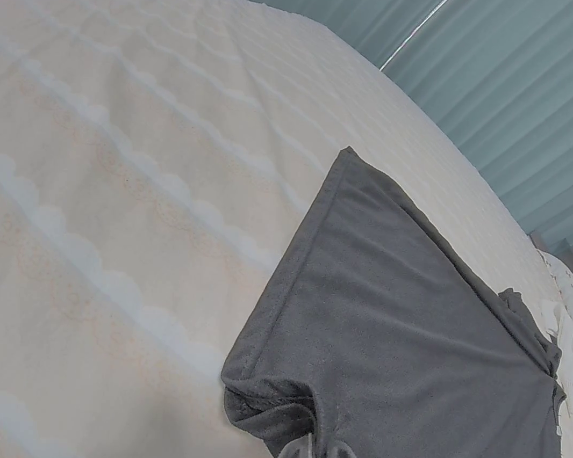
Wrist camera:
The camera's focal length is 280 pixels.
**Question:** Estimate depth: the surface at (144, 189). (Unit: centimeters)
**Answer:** about 17.0 cm

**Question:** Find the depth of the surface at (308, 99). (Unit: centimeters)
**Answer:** about 40.0 cm

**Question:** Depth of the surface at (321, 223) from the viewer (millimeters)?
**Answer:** about 233 mm

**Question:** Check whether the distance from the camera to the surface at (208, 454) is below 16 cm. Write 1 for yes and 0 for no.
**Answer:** 1

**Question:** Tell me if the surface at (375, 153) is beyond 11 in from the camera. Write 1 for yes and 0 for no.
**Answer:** 1

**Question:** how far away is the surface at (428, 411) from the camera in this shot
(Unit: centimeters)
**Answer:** about 16.4 cm

